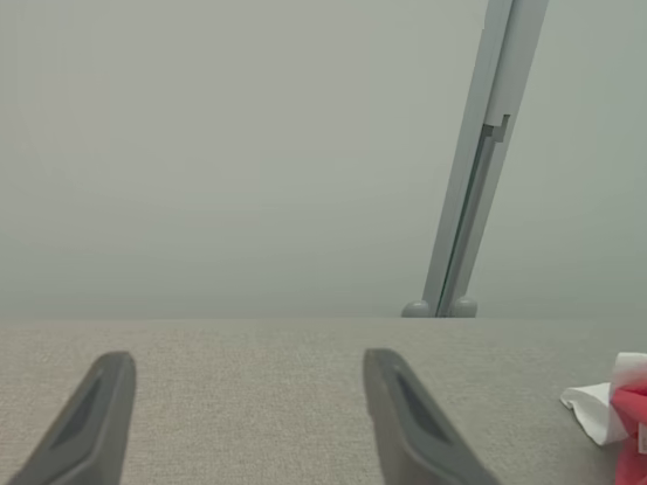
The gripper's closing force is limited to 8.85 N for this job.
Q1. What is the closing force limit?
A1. The closing force limit is 8.85 N.

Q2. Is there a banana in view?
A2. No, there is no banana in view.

Q3. Distance of point [273, 338] from the lens?
A3. 480 millimeters

Q4. Work out how far the wall post at pixel [487, 113] is from the camera's viewpoint.
A4. 785 millimeters

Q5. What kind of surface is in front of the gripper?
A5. A flat, greyish-beige textured surface.

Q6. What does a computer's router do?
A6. A router passes data between networks, such as a home network and the internet.

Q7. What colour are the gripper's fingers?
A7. The gripper's fingers are grey.

